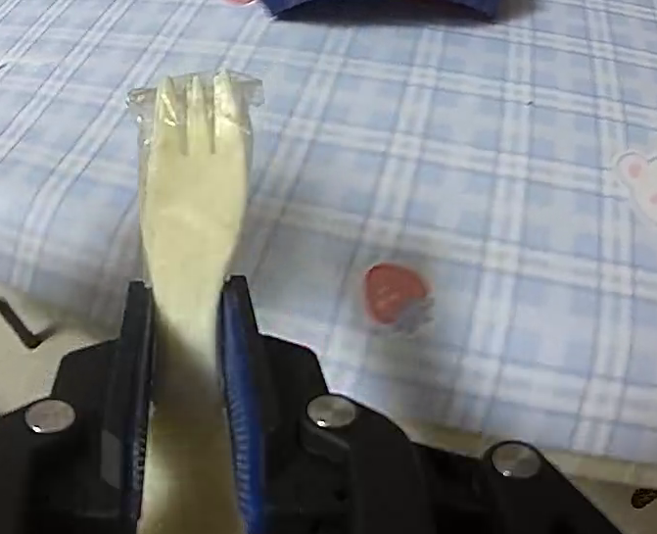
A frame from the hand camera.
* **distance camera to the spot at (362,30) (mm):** 325
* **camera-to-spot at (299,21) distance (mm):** 333
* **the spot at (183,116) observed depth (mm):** 138
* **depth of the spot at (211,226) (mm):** 129
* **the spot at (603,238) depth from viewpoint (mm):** 243
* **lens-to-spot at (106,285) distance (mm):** 249
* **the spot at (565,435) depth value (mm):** 211
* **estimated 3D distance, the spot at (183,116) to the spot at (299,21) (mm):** 223
